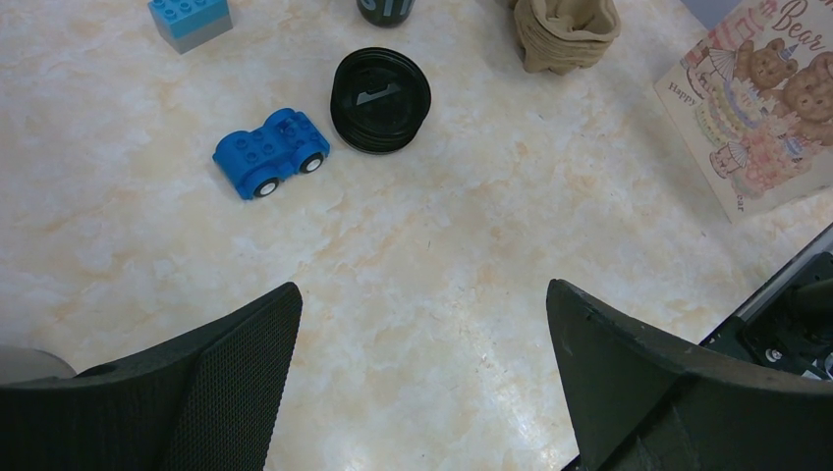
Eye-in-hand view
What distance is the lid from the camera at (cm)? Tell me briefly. 40.7 centimetres from the camera.
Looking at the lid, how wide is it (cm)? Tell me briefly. Probably around 9.2 centimetres.
